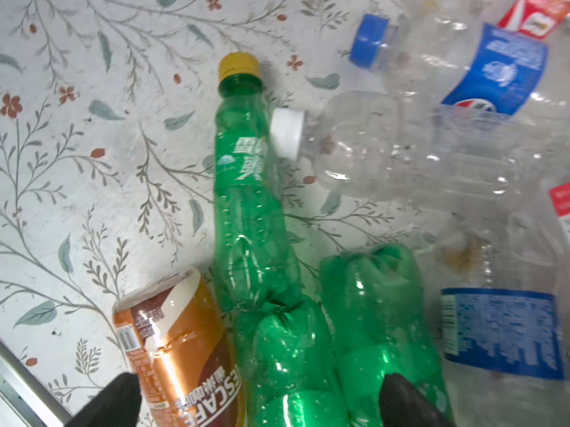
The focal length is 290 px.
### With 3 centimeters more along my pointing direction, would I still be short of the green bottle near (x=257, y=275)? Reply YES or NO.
YES

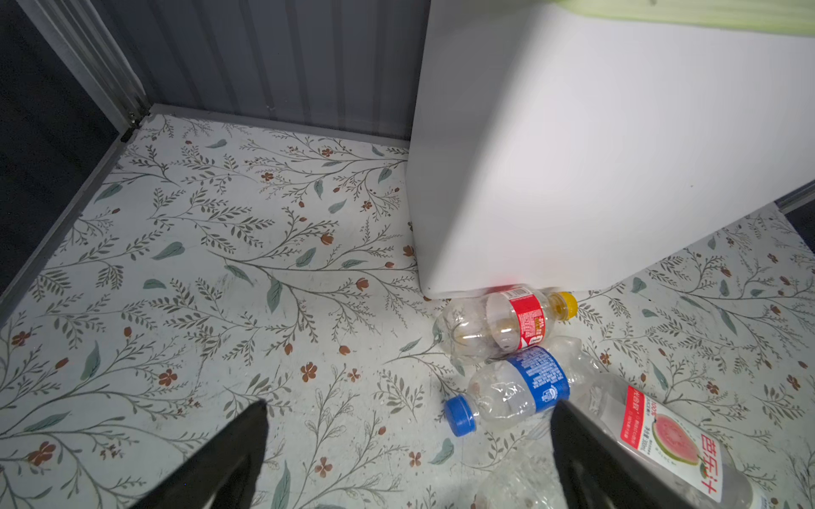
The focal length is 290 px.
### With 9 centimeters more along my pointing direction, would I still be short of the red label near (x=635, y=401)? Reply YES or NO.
YES

